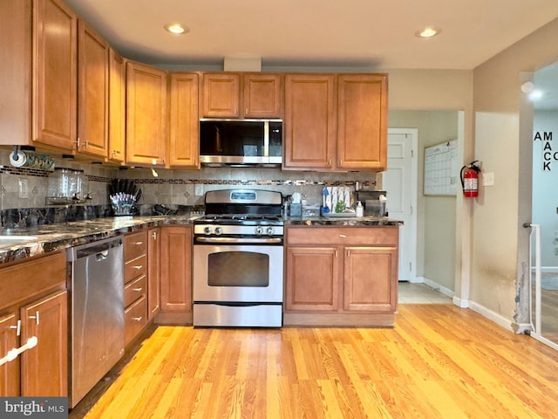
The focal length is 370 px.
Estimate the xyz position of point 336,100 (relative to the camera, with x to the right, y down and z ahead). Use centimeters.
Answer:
(51, -96, 328)

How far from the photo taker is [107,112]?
2.71m

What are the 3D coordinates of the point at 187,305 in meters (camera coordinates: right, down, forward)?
(-0.75, 0.79, 3.04)

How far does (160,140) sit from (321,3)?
1.70 m

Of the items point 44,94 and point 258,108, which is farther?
point 258,108

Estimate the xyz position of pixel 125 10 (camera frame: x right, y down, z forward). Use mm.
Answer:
(-1059, -1378, 2555)

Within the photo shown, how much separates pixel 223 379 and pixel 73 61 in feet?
6.86

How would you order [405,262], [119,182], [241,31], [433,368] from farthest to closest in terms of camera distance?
1. [405,262]
2. [119,182]
3. [241,31]
4. [433,368]

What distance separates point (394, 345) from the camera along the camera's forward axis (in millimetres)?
2703

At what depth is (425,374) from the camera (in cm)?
224

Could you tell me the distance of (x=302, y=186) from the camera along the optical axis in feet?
11.9

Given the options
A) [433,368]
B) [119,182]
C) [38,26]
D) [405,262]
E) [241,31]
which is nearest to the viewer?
[38,26]

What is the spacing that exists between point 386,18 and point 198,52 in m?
1.63

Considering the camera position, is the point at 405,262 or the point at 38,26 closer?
the point at 38,26

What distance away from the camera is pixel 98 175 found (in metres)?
3.25

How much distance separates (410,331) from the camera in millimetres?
2994

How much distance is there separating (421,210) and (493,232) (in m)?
1.41

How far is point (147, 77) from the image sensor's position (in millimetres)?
3131

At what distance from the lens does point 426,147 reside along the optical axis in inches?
181

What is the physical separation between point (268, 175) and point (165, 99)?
1.15 m

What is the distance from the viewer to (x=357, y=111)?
3285 millimetres

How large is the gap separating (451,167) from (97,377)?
3771 millimetres

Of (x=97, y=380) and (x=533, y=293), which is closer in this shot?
(x=97, y=380)
